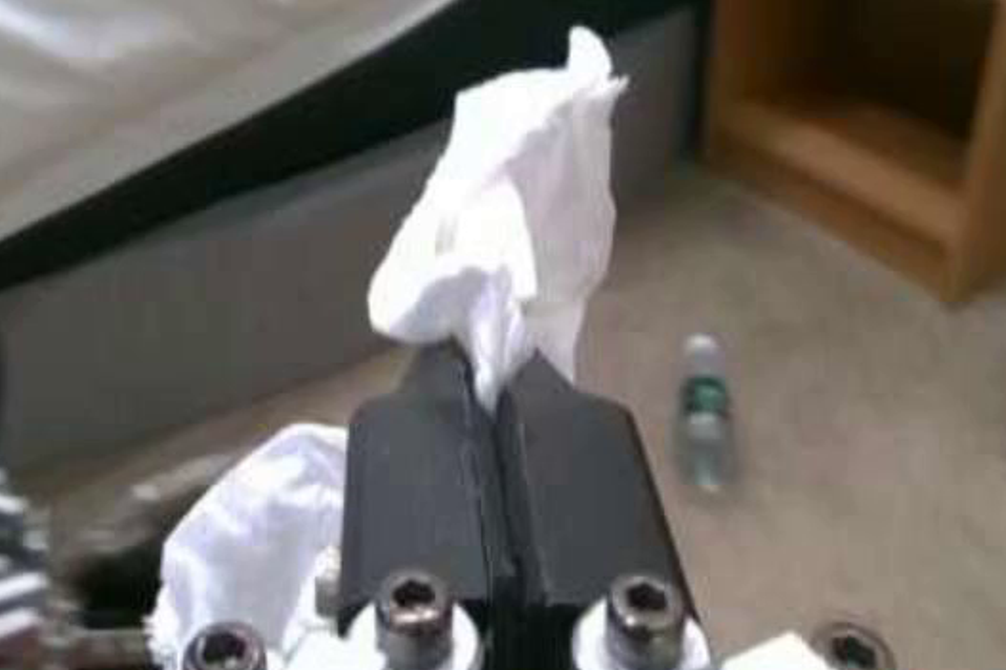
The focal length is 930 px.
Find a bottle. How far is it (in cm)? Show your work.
Pixel: (705, 403)
Endpoints: (704, 335), (704, 489)
Size in the image = 489 - 335 = 154 px
True size: about 15.9 cm
Distance from the camera = focal length * true size / size in the image = 930 * 15.9 / 154 = 96.0 cm
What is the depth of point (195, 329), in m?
0.98
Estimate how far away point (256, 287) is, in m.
1.00
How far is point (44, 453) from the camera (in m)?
0.96
